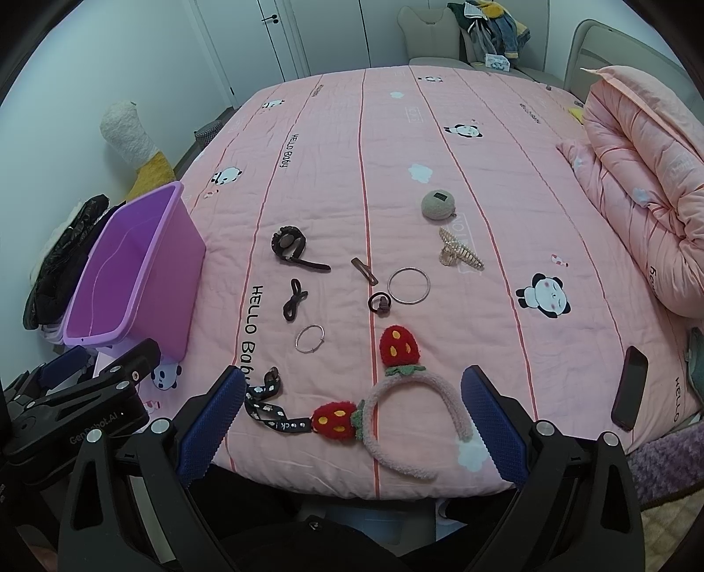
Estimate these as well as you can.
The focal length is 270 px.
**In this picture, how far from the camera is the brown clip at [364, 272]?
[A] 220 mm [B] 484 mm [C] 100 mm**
B

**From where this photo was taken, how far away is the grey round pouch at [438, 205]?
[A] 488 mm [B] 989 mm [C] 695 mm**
A

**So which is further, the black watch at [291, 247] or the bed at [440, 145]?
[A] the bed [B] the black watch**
A

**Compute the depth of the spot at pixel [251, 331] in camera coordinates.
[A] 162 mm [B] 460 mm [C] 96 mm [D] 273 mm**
B

